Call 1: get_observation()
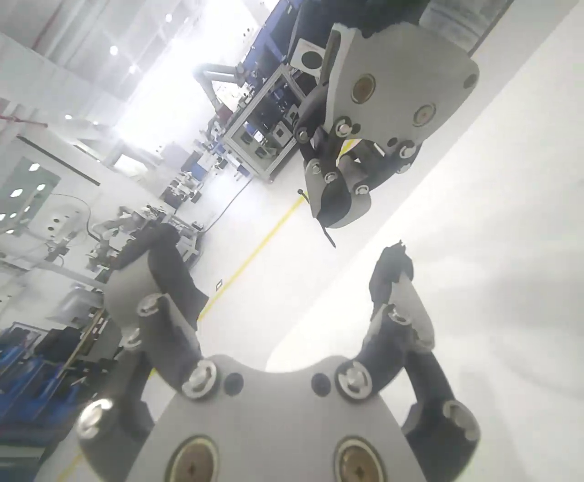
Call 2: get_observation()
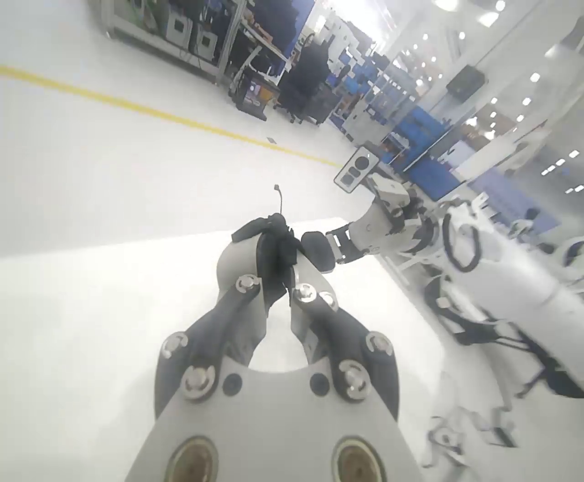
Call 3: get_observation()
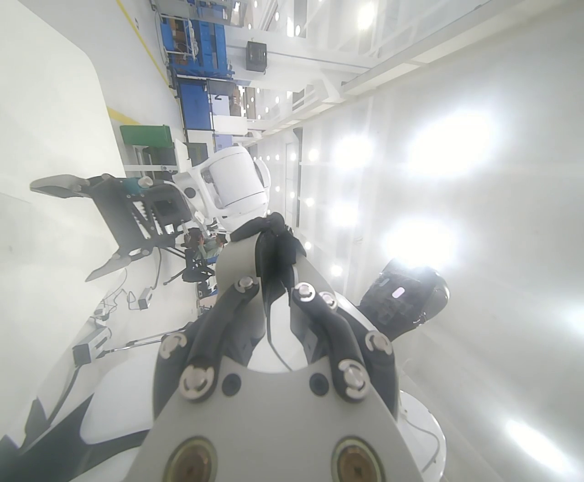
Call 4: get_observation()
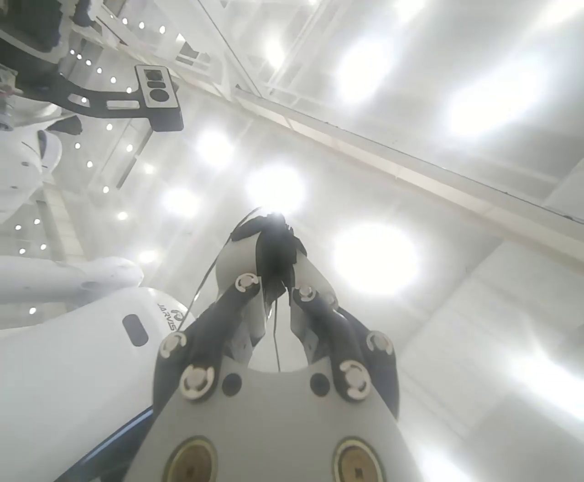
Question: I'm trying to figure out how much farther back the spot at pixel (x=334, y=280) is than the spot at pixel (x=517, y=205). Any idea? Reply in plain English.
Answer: Measured from the camera, the spot at pixel (x=334, y=280) sits behind the spot at pixel (x=517, y=205) by 0.83 m.

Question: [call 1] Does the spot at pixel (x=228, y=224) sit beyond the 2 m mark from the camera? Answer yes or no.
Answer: Yes.

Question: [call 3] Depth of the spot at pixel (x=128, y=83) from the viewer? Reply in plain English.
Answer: Looking through the camera, the spot at pixel (x=128, y=83) is about 2.40 m away.

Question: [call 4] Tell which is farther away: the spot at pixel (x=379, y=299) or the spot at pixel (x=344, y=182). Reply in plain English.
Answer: Of the spot at pixel (x=379, y=299) and the spot at pixel (x=344, y=182), the one sitting further away is the spot at pixel (x=344, y=182).

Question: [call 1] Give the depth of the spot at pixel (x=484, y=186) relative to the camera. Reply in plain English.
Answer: From the lens, the spot at pixel (x=484, y=186) is about 0.31 m away.

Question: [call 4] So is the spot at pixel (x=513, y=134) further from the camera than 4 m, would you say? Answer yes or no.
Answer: No.

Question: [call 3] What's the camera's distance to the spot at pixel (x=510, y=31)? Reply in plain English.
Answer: The range from the camera to the spot at pixel (x=510, y=31) is 1.80 m.

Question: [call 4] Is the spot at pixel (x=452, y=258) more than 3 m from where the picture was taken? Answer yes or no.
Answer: No.

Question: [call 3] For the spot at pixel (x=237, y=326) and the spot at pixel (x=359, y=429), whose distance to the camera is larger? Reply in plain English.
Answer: Ranking the spot at pixel (x=237, y=326) and the spot at pixel (x=359, y=429) by depth, the farther comes out as the spot at pixel (x=237, y=326).

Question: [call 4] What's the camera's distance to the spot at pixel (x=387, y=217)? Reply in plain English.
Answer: In camera coordinates, the spot at pixel (x=387, y=217) has a depth of 2.42 m.

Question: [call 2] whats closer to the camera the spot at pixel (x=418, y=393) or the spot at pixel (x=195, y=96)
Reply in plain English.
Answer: Between the spot at pixel (x=195, y=96) and the spot at pixel (x=418, y=393), the nearer to the camera turns out to be the spot at pixel (x=418, y=393).

